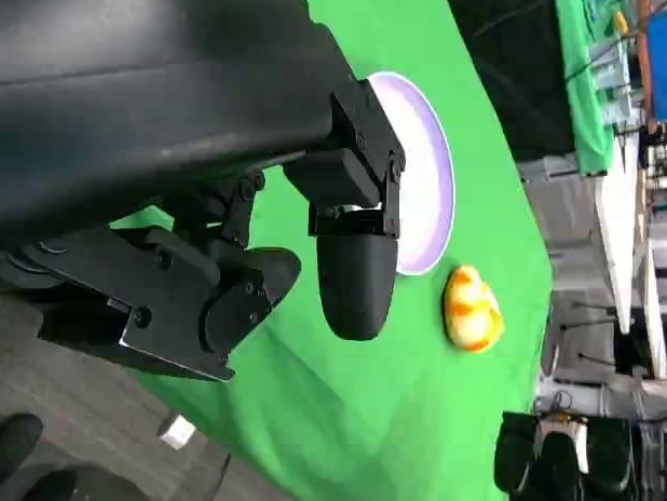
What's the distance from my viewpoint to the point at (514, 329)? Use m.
I'd estimate 0.675 metres.
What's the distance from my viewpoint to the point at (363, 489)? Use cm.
Looks like 37.6 centimetres.
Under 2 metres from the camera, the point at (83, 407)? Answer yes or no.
yes
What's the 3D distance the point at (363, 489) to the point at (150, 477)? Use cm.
About 69.2 centimetres, straight-line.
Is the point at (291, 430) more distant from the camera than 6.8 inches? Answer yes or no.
yes
